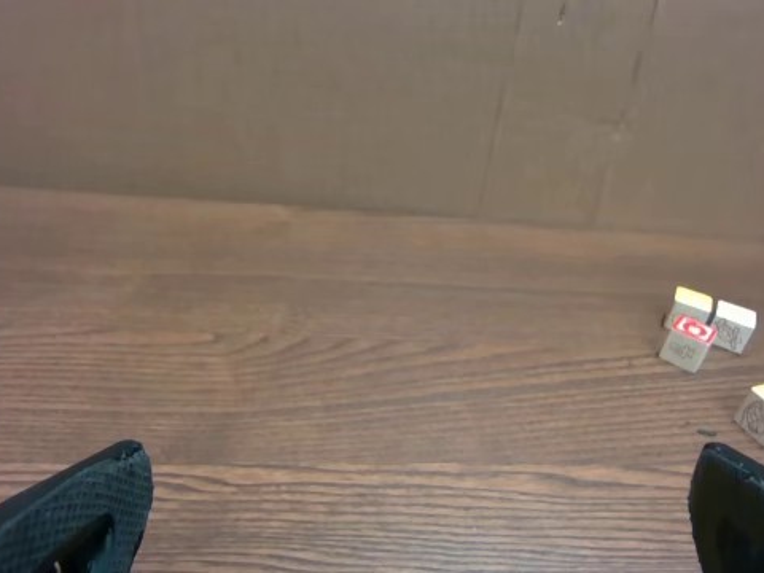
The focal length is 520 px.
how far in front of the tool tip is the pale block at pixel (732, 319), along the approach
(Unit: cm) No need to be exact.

31 cm.

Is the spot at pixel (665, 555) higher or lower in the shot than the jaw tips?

Lower.

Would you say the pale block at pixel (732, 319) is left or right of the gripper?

Right.

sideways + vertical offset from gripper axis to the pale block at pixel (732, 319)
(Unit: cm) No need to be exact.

27 cm to the right, then 14 cm down.

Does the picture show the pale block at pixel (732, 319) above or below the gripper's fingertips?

Above.

